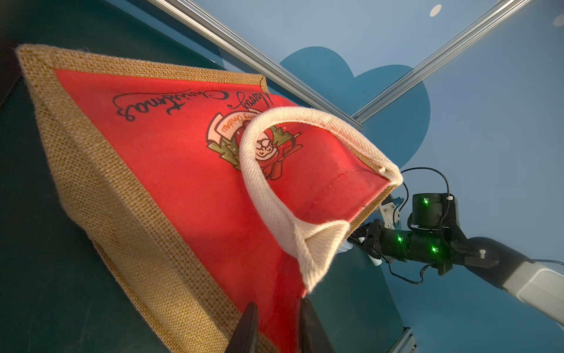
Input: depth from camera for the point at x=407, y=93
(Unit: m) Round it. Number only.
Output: 0.64
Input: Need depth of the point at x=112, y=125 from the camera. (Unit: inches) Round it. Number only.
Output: 5
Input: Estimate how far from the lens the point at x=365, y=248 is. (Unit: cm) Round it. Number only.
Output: 44
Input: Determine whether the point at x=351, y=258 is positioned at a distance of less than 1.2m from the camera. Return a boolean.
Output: True
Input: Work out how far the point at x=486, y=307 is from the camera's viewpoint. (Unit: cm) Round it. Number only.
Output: 51
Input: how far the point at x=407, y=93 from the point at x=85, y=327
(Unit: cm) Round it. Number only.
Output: 86
